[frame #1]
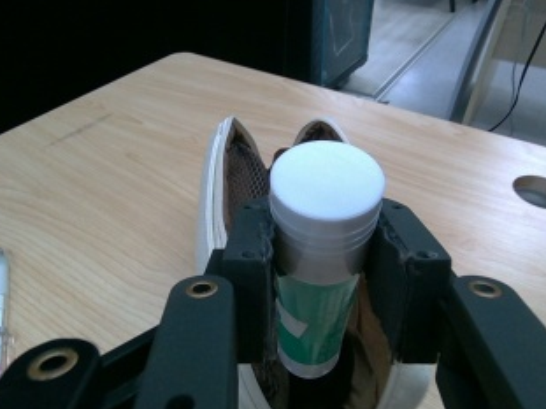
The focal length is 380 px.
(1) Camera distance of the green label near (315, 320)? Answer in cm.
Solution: around 11.0 centimetres
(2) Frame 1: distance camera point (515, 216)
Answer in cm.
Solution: around 32.7 centimetres
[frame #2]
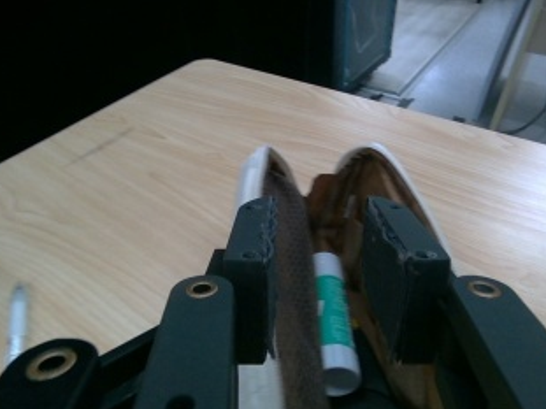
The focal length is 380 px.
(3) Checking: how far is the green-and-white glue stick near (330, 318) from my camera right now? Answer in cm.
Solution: around 20.9 centimetres
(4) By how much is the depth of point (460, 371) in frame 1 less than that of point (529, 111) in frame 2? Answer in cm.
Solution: 146.3 centimetres
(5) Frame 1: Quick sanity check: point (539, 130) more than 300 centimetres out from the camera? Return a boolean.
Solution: false
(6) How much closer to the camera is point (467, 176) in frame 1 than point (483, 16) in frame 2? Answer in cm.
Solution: 207.3 centimetres
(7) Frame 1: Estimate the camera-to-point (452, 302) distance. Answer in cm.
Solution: around 6.9 centimetres
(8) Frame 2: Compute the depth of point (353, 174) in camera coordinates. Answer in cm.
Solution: around 25.7 centimetres
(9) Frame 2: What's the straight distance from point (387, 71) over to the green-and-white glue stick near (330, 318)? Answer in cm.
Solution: around 199.3 centimetres
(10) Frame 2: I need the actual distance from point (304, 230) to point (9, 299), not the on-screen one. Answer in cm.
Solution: around 23.2 centimetres
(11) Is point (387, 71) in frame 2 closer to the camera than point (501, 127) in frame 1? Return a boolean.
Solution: false
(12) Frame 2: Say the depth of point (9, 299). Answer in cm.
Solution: around 29.5 centimetres
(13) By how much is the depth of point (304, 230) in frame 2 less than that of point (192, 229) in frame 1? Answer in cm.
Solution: 8.9 centimetres
